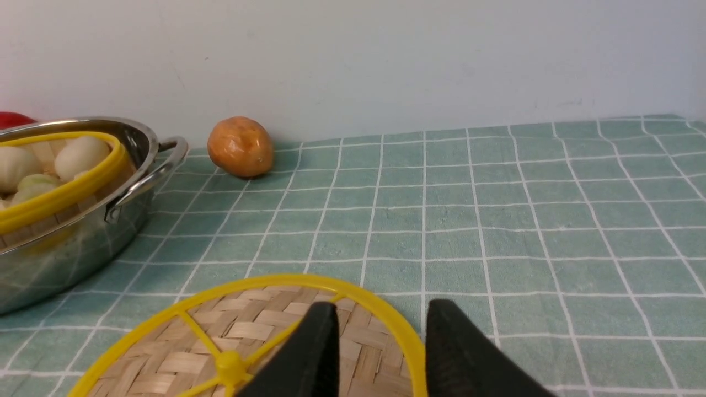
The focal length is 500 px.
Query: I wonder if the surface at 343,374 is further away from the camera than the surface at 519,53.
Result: No.
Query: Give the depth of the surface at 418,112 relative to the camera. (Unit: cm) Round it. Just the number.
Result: 55
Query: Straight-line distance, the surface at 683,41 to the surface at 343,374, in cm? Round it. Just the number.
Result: 44
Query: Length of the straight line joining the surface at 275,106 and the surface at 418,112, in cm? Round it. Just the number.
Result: 16
